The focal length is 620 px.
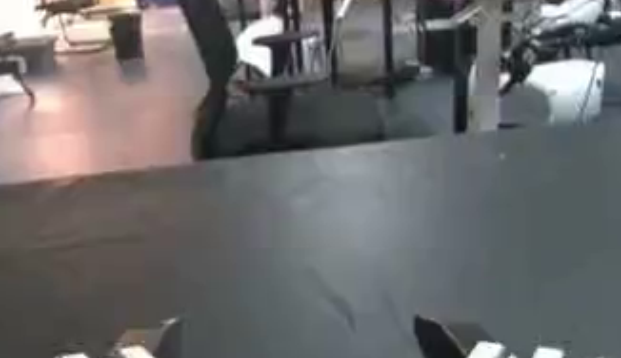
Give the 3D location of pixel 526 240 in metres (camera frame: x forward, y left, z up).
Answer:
(0.445, -0.150, -0.043)

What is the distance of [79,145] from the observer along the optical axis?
3327mm

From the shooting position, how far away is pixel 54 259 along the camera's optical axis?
46.6cm

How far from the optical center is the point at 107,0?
545.2cm

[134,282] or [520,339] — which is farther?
[134,282]

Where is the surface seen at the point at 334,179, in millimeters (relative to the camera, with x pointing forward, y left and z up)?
(564, -20, -1)

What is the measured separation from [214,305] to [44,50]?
5266 mm

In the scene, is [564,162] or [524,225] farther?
[564,162]

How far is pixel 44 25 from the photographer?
5204 mm

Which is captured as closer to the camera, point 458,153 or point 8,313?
point 8,313

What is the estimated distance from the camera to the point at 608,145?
59.0cm

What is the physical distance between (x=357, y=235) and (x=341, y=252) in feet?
0.092

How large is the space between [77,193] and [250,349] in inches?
12.14

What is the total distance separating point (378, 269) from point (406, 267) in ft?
0.063

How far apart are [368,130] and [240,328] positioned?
1.415m

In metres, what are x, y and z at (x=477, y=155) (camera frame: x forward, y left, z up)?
(0.596, -0.155, 0.022)

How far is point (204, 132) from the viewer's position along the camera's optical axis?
1.699m

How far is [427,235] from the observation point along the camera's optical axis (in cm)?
46.3

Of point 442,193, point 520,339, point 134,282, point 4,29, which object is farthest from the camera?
point 4,29

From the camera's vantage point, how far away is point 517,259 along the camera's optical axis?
0.422 metres

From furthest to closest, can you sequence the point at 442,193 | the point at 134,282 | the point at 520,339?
the point at 442,193
the point at 134,282
the point at 520,339

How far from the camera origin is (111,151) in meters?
3.207

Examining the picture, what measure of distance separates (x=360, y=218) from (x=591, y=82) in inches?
96.64
